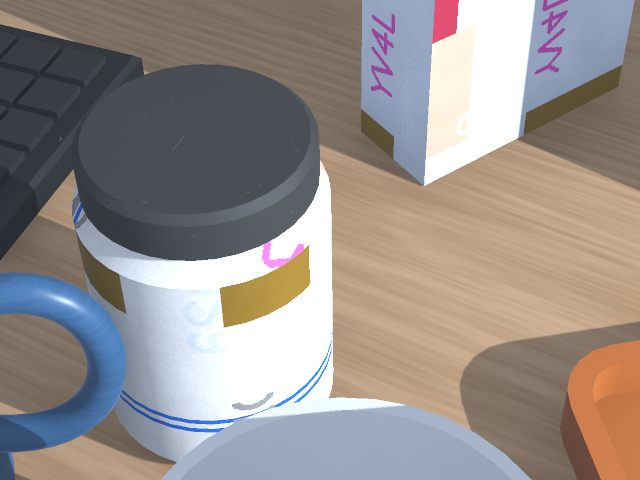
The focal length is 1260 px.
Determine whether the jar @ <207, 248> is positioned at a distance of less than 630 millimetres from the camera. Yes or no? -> Yes
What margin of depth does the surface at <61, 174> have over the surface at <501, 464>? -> Approximately 196 millimetres.
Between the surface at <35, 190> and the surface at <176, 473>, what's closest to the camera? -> The surface at <176, 473> is closest.
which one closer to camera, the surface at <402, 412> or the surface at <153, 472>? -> The surface at <402, 412> is closer.
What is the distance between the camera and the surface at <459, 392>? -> 368 millimetres from the camera.
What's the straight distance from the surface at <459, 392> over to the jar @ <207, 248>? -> Roughly 113 millimetres.
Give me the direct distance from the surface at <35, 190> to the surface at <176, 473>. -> Approximately 203 millimetres.
